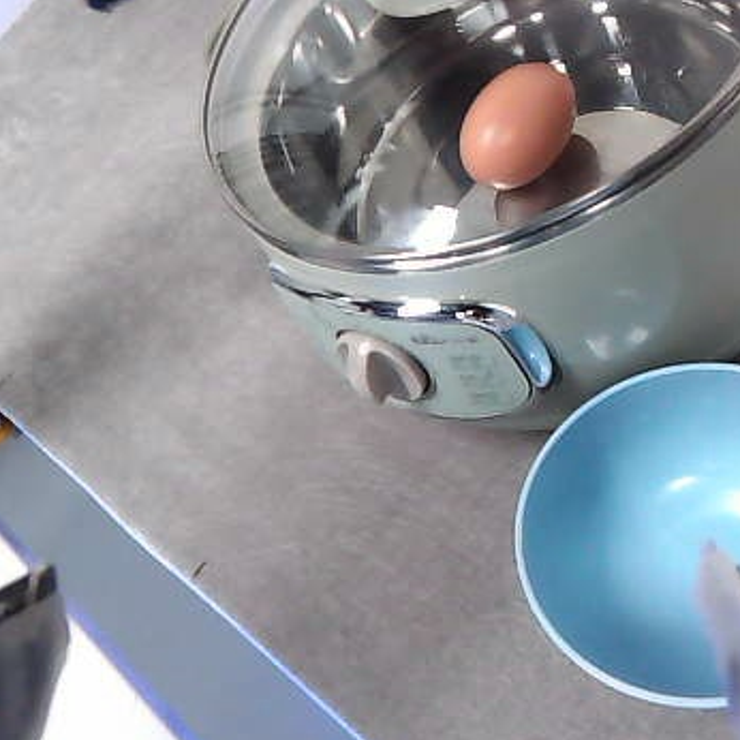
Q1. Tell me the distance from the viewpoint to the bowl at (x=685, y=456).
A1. About 36.8 cm.

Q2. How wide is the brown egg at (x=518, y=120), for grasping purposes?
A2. About 4.1 cm.

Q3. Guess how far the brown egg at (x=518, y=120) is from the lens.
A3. About 39.2 cm.

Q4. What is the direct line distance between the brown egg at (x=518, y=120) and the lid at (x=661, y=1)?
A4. About 8.9 cm.

